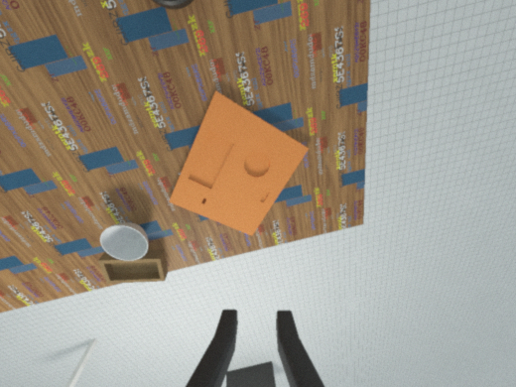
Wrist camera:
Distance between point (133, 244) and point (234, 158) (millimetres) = 278
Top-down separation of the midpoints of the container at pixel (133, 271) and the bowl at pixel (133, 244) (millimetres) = 83
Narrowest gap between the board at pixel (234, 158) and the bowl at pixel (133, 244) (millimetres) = 74
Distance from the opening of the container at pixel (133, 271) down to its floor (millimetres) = 21
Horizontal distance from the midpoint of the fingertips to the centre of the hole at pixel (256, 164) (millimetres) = 32
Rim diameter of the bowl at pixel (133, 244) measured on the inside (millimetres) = 79
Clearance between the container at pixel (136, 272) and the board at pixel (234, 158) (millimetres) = 123
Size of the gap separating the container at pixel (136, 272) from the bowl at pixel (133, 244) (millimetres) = 13
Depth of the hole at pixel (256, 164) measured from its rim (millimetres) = 6
